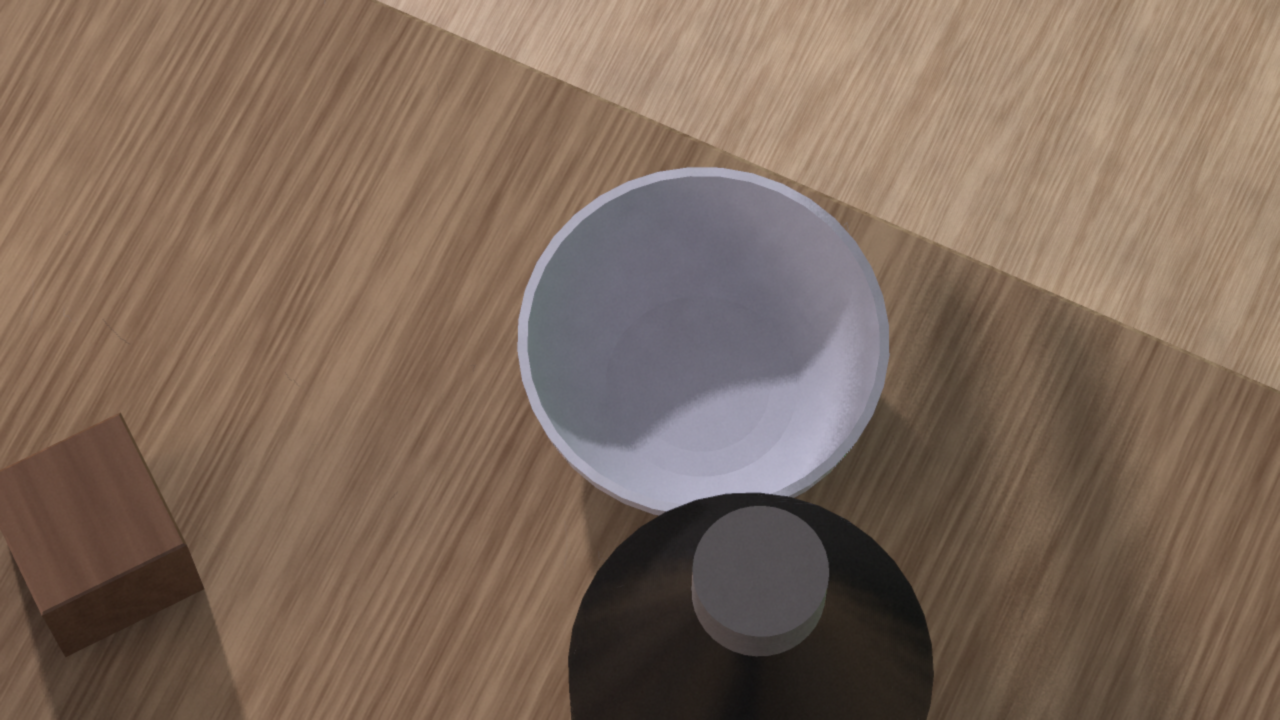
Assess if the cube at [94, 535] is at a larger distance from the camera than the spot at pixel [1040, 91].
No
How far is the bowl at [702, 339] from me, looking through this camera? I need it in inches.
44.5 inches
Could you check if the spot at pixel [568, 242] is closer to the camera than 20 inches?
No
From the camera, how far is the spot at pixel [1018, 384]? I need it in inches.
44.5 inches
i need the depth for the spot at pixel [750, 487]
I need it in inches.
43.5 inches
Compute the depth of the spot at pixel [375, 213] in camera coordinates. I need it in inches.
45.3 inches
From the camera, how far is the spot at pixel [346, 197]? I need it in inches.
45.4 inches
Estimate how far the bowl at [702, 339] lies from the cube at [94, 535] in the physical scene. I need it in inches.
8.0 inches
